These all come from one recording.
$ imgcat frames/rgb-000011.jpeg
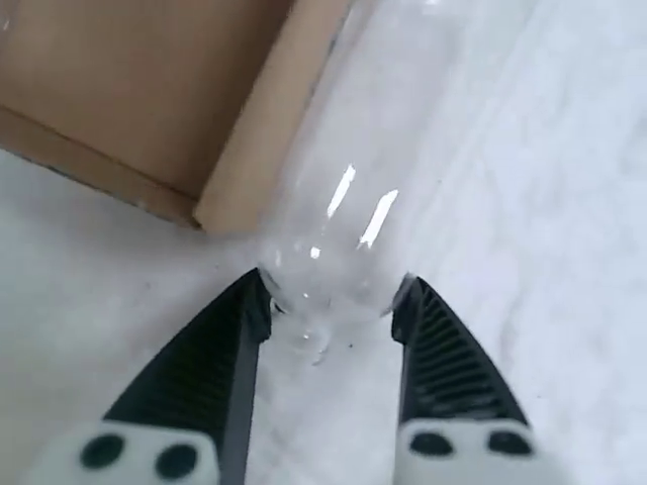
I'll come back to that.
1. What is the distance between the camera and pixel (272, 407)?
~12.9 centimetres
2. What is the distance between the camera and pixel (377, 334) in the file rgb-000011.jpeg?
~13.0 centimetres
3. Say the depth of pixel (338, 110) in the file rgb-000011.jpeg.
~13.3 centimetres
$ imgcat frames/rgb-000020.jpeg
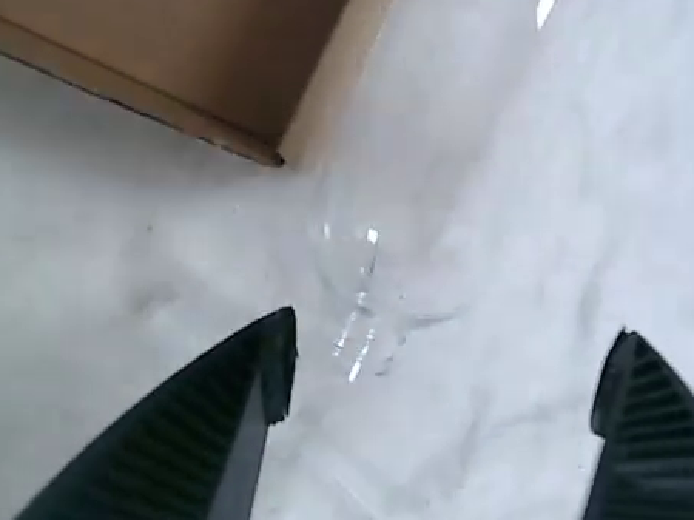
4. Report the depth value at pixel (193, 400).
~10.8 centimetres
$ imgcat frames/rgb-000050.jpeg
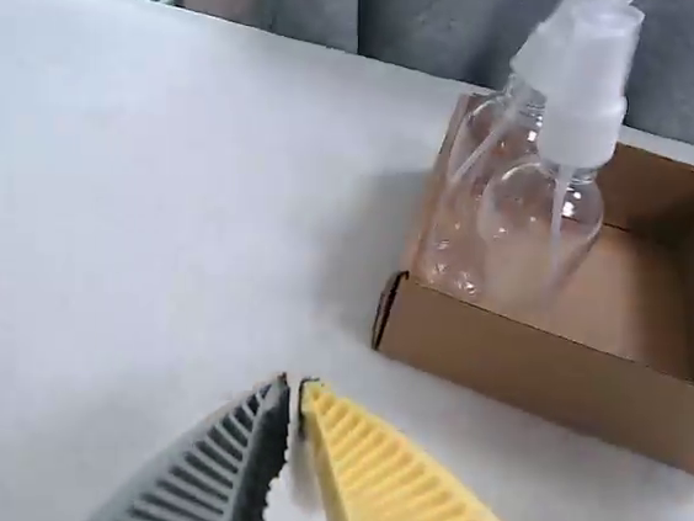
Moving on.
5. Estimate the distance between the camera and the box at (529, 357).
~23.2 centimetres
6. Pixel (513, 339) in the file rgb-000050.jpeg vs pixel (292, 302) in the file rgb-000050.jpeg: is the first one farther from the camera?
no
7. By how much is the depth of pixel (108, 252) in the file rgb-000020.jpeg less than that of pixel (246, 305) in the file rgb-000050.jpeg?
9.3 centimetres
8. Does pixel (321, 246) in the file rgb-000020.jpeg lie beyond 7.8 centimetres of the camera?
yes
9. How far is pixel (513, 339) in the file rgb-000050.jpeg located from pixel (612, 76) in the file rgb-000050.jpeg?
~10.4 centimetres
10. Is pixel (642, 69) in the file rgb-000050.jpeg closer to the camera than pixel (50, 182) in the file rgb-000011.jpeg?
no
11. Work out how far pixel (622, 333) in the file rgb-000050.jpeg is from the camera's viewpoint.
~30.2 centimetres
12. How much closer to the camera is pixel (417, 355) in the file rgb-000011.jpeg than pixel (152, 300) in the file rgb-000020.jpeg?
6.8 centimetres
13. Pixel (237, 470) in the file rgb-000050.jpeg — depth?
~9.5 centimetres
